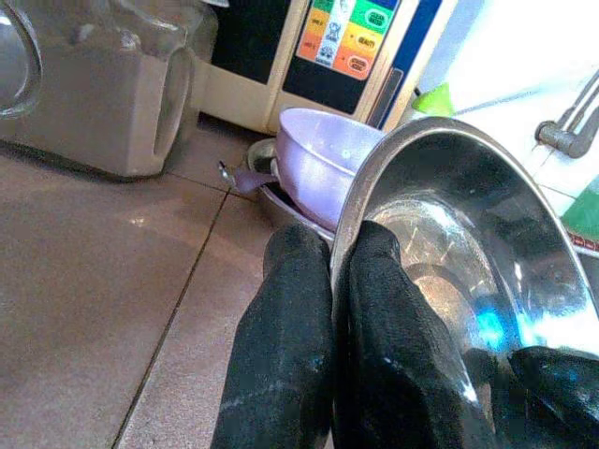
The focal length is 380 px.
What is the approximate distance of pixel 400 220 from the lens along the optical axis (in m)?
0.16

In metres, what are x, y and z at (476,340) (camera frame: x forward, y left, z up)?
(0.170, -0.081, -0.053)

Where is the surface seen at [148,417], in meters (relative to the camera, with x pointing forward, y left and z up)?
(0.138, 0.056, -0.071)

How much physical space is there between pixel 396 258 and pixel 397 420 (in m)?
0.04

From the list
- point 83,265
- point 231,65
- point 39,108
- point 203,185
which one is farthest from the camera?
point 231,65

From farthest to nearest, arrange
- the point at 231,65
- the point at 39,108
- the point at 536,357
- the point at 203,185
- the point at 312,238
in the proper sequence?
the point at 231,65 > the point at 203,185 > the point at 39,108 > the point at 536,357 > the point at 312,238

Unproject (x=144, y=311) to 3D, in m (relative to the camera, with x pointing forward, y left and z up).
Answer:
(0.177, 0.073, -0.041)

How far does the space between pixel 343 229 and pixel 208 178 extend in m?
0.23

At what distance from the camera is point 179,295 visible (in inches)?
7.59

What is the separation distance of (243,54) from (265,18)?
0.115 feet

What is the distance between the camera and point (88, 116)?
221 mm

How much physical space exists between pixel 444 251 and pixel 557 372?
0.07 metres

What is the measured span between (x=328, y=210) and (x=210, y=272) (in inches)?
3.41

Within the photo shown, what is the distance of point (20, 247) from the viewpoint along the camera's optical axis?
18.2cm

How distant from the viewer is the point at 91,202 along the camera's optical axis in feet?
0.75

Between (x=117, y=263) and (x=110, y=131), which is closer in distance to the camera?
(x=117, y=263)

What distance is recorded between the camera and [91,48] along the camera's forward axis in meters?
0.20

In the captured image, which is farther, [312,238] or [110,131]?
[110,131]

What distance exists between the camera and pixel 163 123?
0.24m

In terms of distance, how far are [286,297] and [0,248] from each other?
0.18 m

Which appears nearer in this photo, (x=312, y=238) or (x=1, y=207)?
(x=312, y=238)

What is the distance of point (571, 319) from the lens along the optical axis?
0.17 m

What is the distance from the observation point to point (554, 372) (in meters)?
0.15
